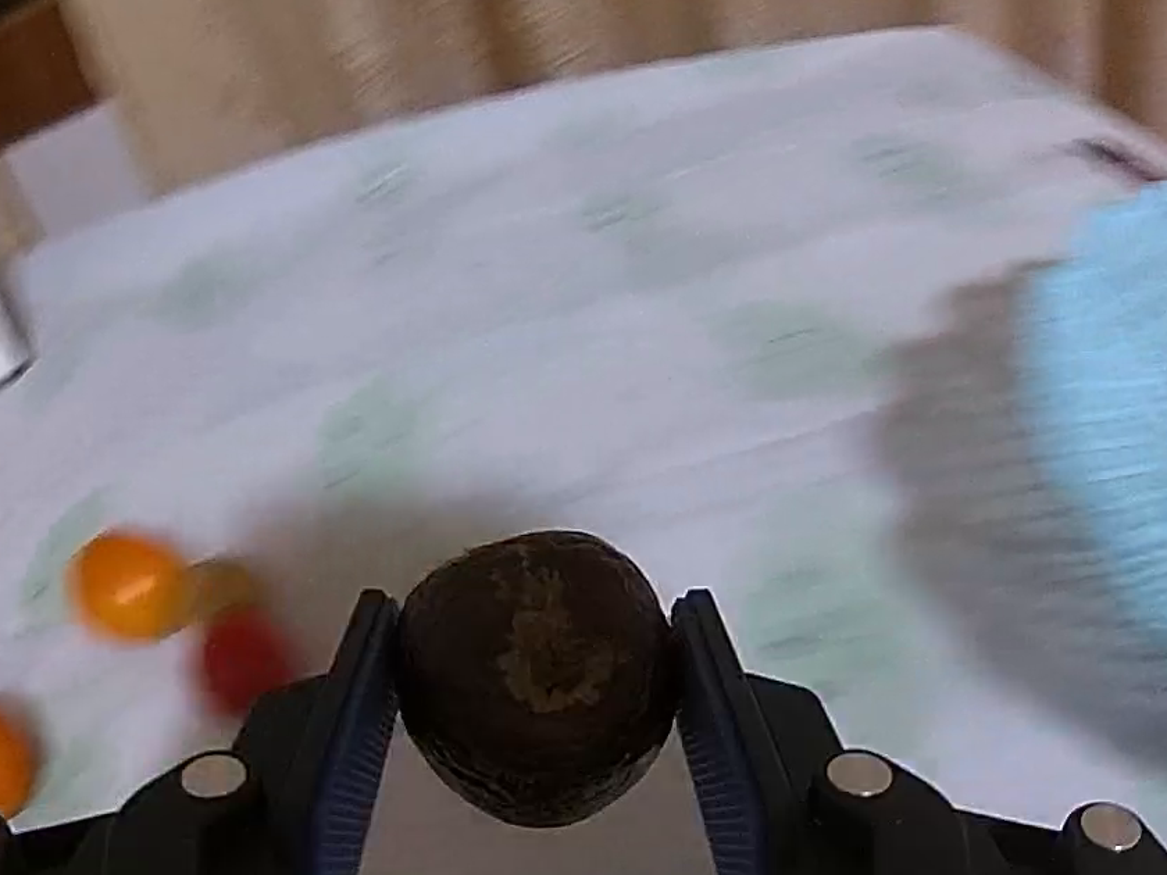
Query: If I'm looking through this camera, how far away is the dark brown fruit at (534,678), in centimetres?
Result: 10.2 cm
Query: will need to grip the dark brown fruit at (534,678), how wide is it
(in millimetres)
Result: 37 mm
